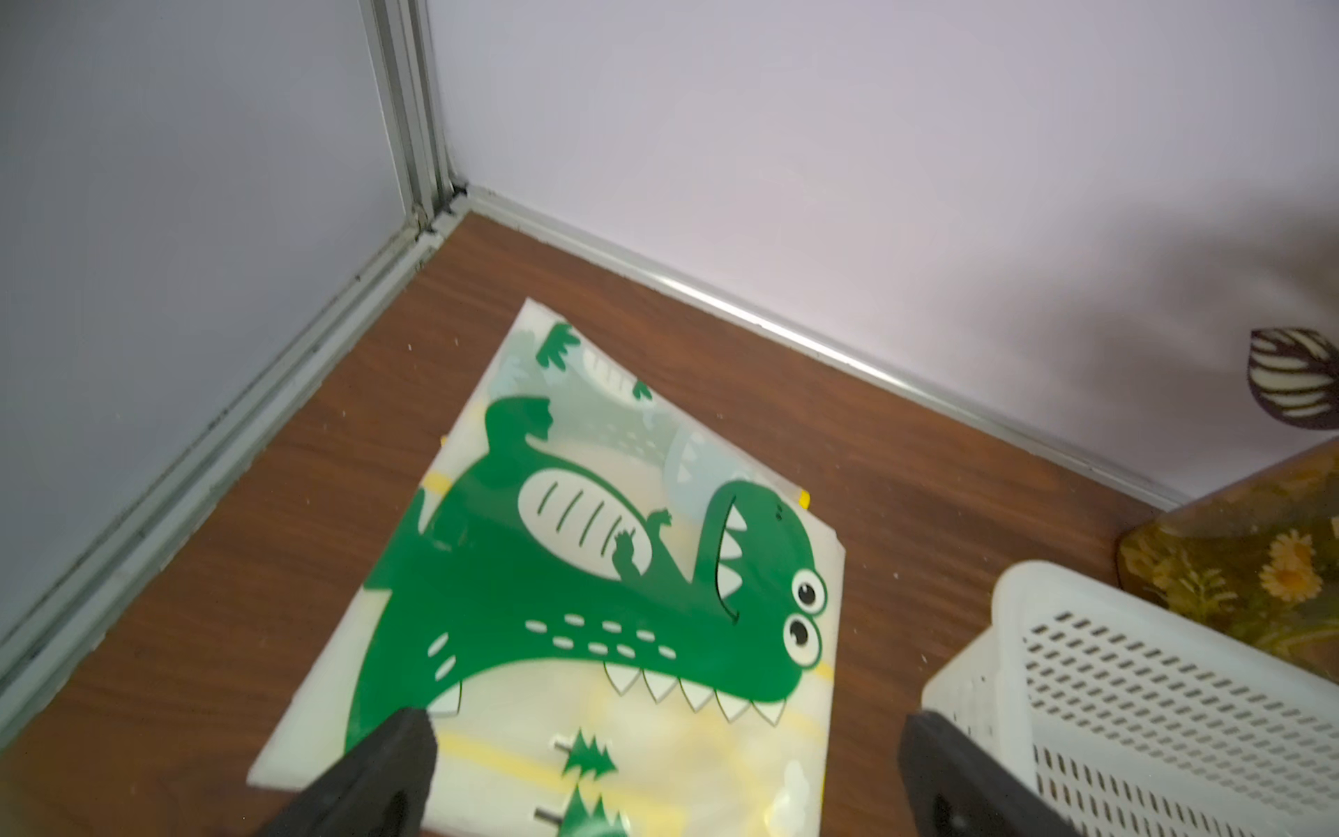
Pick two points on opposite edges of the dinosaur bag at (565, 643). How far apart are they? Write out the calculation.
True span ≈ 22.8 cm
Edges: (390, 540), (821, 794)
Span in pixels = √((821 − 390)² + (794 − 540)²) = 500 px
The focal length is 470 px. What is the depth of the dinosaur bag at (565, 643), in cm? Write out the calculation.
Depth = focal length × true span / span in pixels = 470 × 22.8 / 500 = 21.4 cm
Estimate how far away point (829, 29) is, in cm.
28.6
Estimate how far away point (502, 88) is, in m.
0.36
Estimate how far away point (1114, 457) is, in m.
0.45
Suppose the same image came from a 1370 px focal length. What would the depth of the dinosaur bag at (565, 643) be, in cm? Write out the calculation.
Depth = focal length × true span / span in pixels = 1370 × 22.8 / 500 = 62.5 cm
